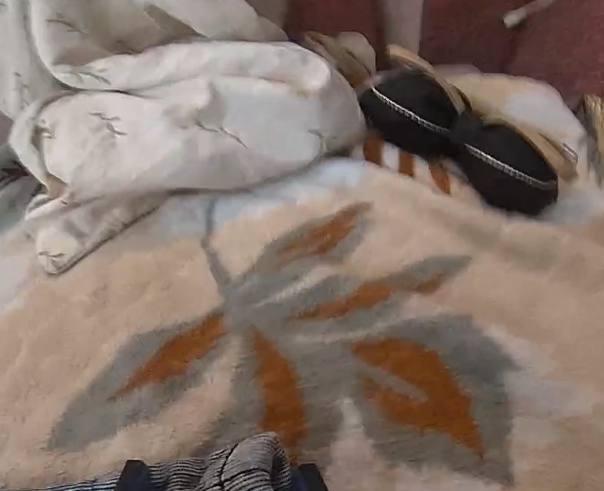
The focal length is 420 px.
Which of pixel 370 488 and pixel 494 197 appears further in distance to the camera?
pixel 494 197

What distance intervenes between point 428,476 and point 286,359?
6.3cm

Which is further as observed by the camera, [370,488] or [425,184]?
[425,184]

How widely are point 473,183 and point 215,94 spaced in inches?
4.99

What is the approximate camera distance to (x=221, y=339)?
0.476 feet

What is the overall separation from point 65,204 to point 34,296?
48mm

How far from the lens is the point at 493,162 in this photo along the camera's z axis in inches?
7.44

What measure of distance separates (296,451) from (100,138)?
0.522 ft

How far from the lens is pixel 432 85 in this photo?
0.212 metres

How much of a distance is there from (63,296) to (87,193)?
0.164 ft

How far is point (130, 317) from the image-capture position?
15.1 centimetres

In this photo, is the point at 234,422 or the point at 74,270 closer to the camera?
the point at 234,422

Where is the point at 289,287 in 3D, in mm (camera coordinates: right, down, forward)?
(-5, 16, 161)

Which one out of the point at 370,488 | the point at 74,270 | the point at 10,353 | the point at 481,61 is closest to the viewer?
the point at 370,488

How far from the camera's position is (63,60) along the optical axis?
0.191 metres

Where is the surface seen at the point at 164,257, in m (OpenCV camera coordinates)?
(-0.058, 0.004, 0.173)

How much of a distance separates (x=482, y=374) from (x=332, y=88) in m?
0.140

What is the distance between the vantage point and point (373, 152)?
8.46 inches

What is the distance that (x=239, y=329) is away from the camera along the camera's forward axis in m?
0.148

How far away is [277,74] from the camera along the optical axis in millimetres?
190

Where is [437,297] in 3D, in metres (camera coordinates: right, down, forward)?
(0.053, 0.017, 0.157)

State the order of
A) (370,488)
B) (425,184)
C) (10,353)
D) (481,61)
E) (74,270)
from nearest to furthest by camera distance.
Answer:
(370,488)
(10,353)
(74,270)
(425,184)
(481,61)

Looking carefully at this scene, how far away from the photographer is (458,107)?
0.692ft
